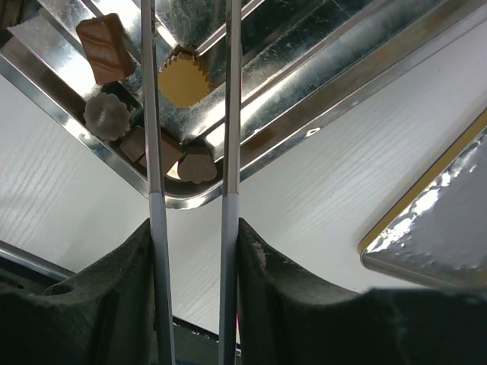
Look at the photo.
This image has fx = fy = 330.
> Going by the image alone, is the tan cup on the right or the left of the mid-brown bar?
Right.
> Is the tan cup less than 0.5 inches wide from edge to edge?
No.
